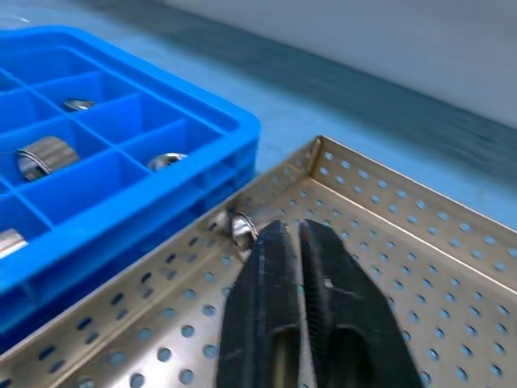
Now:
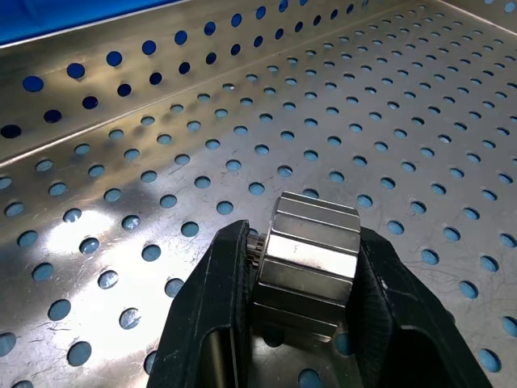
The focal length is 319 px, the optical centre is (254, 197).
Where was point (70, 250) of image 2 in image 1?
out of view
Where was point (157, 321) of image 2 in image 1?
out of view
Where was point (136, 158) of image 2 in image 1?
out of view
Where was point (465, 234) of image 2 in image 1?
out of view
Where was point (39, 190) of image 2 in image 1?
out of view
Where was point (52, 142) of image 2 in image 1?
out of view
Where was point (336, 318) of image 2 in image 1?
on the gripper
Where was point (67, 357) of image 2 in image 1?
out of view
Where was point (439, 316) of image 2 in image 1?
on the gripper
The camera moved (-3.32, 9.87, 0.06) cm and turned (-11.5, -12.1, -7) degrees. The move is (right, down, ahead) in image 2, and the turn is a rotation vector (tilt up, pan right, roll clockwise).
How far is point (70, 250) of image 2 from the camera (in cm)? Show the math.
Match in image 1: out of view, so can't triangulate
Depth ≈ 10.6 cm
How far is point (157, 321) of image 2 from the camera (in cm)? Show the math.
Match in image 1: out of view, so can't triangulate
Depth ≈ 9.4 cm
